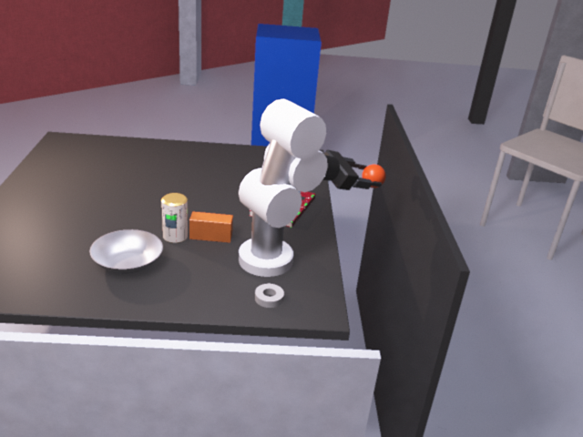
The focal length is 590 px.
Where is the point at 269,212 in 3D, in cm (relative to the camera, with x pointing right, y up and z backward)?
(-5.2, 1.4, -138.7)

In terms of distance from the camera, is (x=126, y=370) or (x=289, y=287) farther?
(x=289, y=287)

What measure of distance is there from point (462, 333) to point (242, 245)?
121.8cm

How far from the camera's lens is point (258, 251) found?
1488 millimetres

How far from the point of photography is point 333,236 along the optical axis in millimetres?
1682

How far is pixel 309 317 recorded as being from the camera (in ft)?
4.493

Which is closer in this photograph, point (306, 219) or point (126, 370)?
point (126, 370)

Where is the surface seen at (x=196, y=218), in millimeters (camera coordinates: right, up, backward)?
(-256, 1, -1588)

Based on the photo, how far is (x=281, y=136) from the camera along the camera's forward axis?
1.348 metres

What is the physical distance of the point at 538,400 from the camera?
82.20 inches

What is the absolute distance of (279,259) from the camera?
149.8 centimetres

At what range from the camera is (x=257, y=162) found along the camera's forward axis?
2059mm

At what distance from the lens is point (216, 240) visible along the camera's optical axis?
5.278 feet

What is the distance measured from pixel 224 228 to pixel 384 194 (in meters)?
0.706

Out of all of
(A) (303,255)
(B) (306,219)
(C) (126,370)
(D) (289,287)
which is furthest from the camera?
(B) (306,219)

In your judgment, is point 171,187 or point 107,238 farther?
point 171,187

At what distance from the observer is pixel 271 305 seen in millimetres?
1385

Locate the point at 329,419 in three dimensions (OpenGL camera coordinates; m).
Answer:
(0.072, -0.383, -1.127)

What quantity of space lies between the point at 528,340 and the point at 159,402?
173.9cm

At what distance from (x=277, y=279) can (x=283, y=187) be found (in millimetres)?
247

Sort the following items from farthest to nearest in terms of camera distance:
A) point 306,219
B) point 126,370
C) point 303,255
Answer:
point 306,219
point 303,255
point 126,370

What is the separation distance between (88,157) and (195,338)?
765 millimetres

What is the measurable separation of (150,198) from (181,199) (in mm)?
273
